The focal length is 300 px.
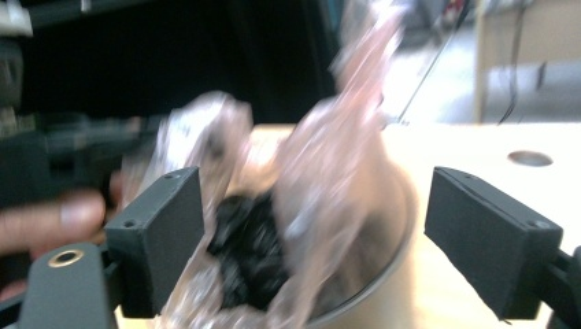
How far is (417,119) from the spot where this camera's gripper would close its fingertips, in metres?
1.886

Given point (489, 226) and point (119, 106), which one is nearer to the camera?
point (489, 226)

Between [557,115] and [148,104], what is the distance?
6.190 feet

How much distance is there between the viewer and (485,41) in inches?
51.82

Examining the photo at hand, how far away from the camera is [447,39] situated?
293.1cm

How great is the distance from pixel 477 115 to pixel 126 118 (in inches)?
64.89

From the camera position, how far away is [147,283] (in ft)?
0.207

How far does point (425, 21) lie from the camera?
2.750 metres

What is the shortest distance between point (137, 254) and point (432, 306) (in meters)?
0.280

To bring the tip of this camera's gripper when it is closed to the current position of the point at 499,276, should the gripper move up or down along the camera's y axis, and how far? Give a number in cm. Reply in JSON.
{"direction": "down", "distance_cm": 1.9}

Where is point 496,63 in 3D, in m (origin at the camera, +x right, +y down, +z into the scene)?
(0.939, -0.456, 1.341)

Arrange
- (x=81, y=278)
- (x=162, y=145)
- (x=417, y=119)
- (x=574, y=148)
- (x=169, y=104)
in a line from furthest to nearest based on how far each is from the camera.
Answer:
(x=417, y=119), (x=169, y=104), (x=574, y=148), (x=162, y=145), (x=81, y=278)

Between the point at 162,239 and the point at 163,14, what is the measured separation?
1343mm

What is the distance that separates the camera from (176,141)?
153 mm

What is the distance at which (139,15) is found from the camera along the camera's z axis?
109.3cm

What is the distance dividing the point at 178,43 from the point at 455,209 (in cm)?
137.3

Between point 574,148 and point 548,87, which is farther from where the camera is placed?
point 548,87

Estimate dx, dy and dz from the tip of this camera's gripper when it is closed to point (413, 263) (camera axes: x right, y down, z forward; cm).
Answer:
(11.6, 9.5, 18.9)

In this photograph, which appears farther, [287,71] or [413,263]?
[287,71]

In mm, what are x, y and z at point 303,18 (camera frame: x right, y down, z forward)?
(64, -680, 1386)

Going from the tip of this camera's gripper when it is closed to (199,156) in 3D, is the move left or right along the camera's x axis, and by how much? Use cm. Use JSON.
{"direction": "left", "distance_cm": 5.7}

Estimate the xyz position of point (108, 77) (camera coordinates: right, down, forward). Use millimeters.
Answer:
(-638, -306, 1044)

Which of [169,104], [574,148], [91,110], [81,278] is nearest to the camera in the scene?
[81,278]

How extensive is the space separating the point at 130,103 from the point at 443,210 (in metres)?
1.234

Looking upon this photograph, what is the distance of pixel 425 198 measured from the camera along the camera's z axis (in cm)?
37.6

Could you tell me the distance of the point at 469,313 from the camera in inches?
9.84

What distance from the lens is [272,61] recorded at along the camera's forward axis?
158.2cm
